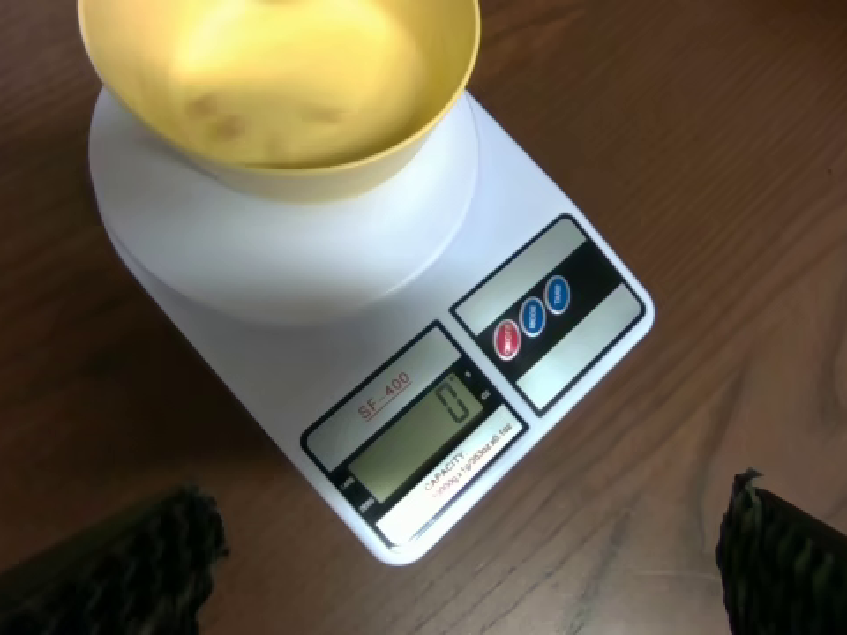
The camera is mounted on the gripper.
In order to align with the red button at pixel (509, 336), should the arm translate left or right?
right
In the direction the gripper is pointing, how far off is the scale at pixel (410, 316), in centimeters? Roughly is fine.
Around 13cm forward.
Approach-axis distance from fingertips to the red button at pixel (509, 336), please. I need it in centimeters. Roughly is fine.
Close to 13cm.
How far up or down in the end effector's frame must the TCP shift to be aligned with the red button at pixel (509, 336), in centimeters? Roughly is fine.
Shift 3cm down.
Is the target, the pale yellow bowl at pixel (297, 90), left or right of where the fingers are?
Pretty sure it's left.
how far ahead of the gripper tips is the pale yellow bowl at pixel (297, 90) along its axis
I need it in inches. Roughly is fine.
Roughly 6in ahead of the tips.
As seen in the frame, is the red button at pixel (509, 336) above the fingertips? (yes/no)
Yes.
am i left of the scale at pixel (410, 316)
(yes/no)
No
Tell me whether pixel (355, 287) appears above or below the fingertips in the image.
In the image, pixel (355, 287) is above the fingertips.
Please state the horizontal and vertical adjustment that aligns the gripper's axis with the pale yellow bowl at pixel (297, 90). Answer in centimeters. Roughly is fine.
Go 7cm left and 5cm up.
